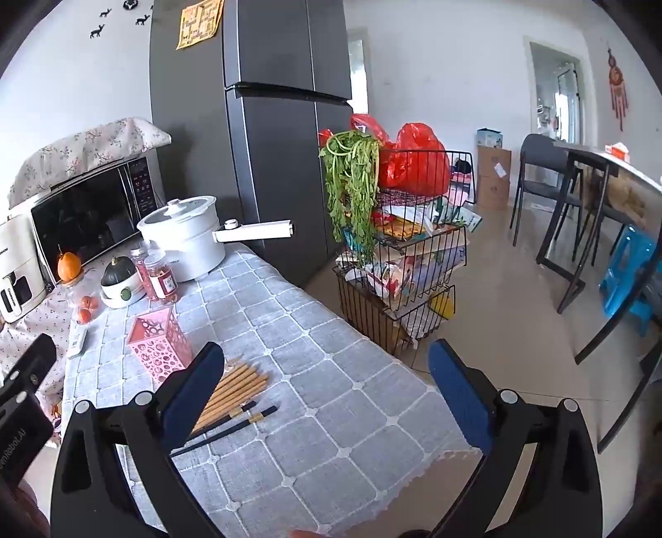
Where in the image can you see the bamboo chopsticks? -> x=240, y=383
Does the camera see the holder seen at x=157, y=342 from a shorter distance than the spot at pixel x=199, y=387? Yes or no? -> No
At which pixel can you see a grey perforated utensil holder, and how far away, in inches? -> This image doesn't seem to have a grey perforated utensil holder in it.
